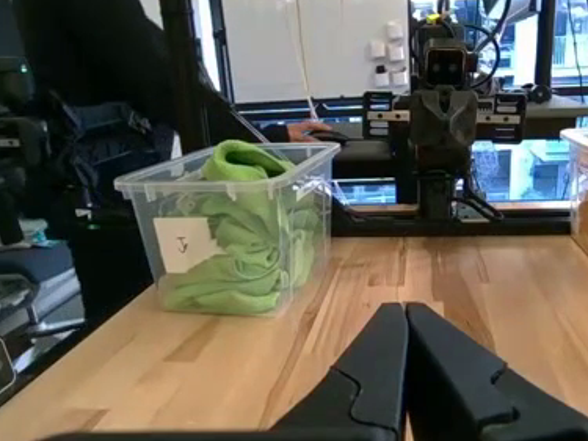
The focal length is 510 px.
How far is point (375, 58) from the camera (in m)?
3.357
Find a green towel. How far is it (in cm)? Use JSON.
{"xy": [234, 284], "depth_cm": 55.3}
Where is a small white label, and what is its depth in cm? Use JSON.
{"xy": [185, 237], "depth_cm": 54.2}
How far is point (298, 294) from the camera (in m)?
0.594
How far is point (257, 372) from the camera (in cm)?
43.9
